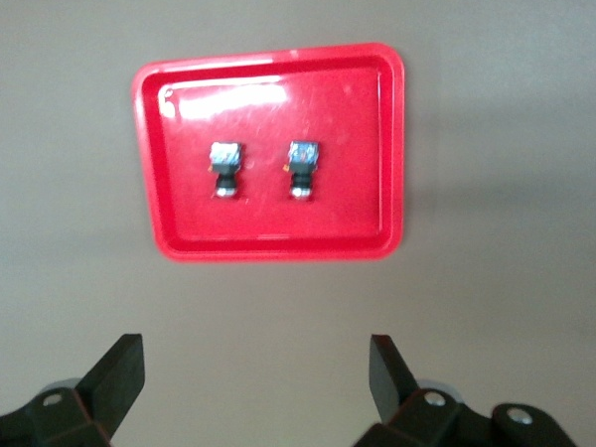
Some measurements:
Tell me the sideways distance I'd have to cover to line up with the red tray seen at (336, 96).
a. 3.1 in right
b. 3.1 in left
=> a. 3.1 in right
Along the tool's pointing axis, how far past the tip is the red tray seen at (336, 96)?
a. 13.2 in
b. 26.7 in
=> a. 13.2 in
